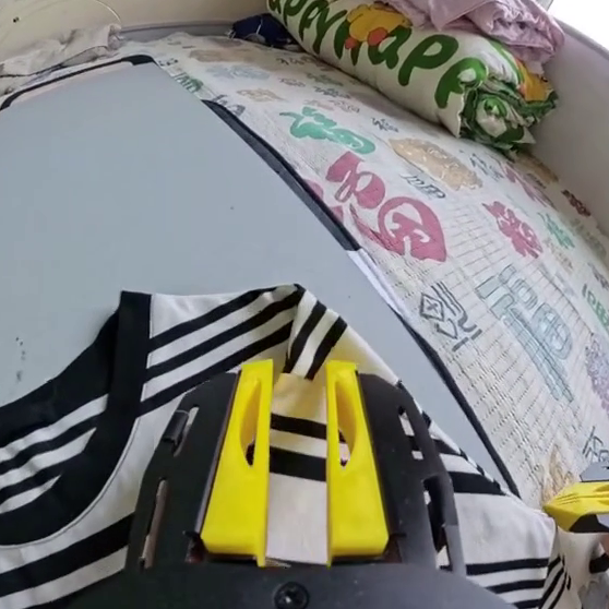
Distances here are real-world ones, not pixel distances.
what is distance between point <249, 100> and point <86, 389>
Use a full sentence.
The distance separating point <249, 100> and point <86, 389> is roughly 686 millimetres.

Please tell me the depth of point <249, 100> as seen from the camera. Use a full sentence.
The distance between the lens and point <249, 100> is 625 millimetres.

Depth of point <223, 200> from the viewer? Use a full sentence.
Point <223, 200> is at a depth of 350 millimetres.

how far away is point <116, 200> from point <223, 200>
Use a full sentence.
The direct distance between point <223, 200> and point <116, 200> works out to 133 millimetres.

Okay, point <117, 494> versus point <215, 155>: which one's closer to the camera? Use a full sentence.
Between point <117, 494> and point <215, 155>, the one more in the foreground is point <117, 494>.

